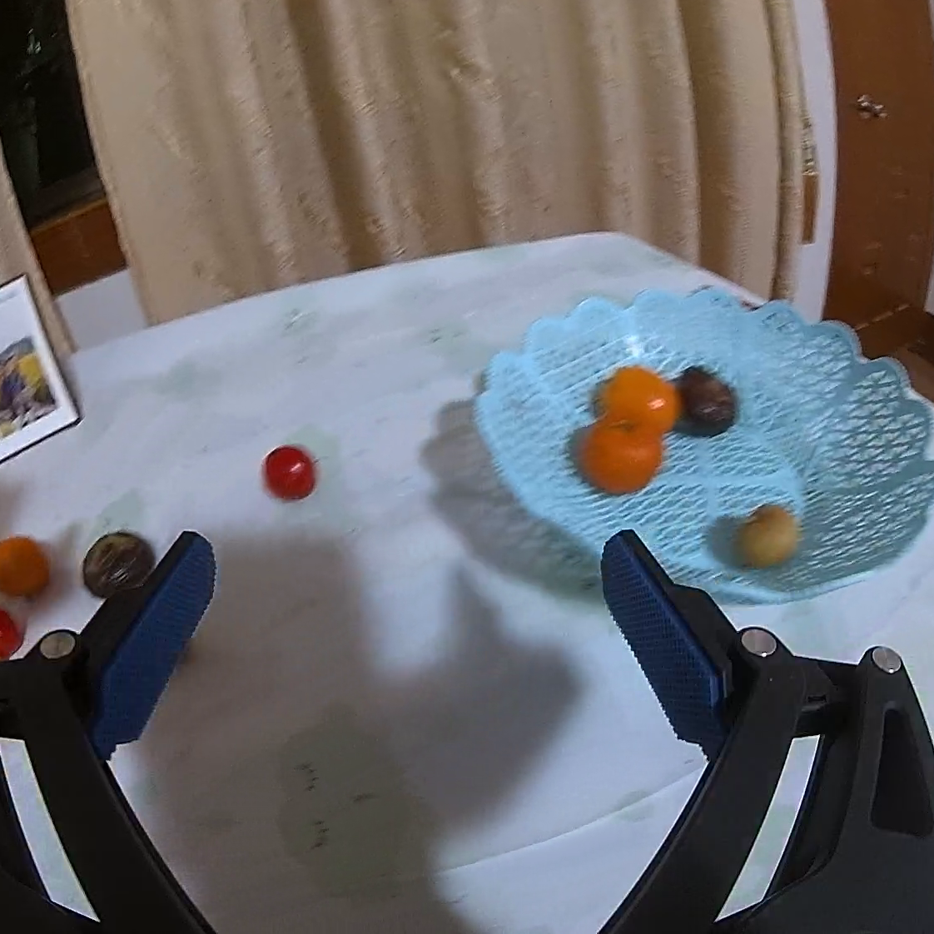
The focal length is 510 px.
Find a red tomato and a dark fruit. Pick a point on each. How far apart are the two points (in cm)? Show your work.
Red tomato: at (290, 469), depth ≈ 25.3 cm
Dark fruit: at (707, 398), depth ≈ 22.7 cm
Difference in the image plane ≈ 21.3 cm
Depth difference = 25.3 - 22.7 = 2.6 cm
Distance = sqrt(difference in the image plane^2 + depth difference^2) = sqrt(21.3^2 + 2.6^2) = 21.5 cm
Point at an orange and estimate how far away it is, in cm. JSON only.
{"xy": [17, 563], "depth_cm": 20.7}
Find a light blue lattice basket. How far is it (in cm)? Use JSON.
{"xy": [832, 435], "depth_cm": 19.1}
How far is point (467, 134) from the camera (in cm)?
61.8
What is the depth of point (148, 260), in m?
0.61
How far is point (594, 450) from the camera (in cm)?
21.3
